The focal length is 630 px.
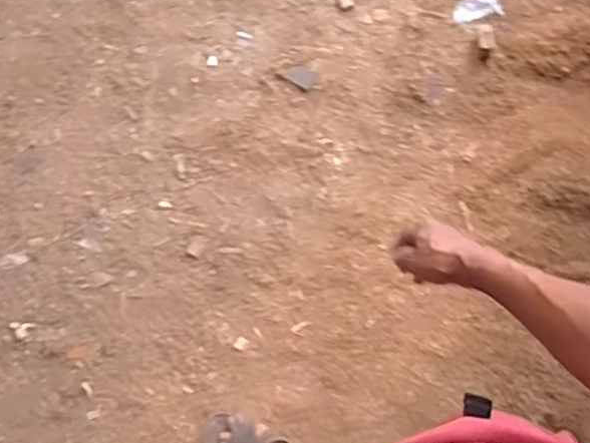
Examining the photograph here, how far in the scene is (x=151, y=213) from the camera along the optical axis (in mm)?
1556

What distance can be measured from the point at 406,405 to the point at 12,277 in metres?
0.945

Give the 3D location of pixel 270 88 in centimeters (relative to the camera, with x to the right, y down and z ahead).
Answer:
(-6.2, -35.3, 165.7)

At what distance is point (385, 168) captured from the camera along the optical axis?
1.601m

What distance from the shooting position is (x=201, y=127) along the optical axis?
162.8cm

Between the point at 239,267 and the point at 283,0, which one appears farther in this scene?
the point at 283,0

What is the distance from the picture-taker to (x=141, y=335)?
1.471 meters

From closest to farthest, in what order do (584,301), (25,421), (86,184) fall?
(584,301) → (25,421) → (86,184)

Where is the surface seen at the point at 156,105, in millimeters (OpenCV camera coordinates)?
(-358, -304, 1651)

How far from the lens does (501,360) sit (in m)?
1.412

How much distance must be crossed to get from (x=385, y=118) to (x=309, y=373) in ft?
2.199

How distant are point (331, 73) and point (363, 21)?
18.9cm

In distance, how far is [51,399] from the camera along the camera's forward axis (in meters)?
1.444

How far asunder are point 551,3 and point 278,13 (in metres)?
0.751

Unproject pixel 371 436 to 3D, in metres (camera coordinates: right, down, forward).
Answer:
(0.166, 0.454, 1.374)

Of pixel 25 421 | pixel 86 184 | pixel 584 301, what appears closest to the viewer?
pixel 584 301

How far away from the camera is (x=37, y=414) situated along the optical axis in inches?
56.49

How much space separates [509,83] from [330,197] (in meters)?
0.575

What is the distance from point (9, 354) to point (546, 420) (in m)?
1.183

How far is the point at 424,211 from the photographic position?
5.075ft

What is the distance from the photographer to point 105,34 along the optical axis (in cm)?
171.9

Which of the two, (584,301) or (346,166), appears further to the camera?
(346,166)
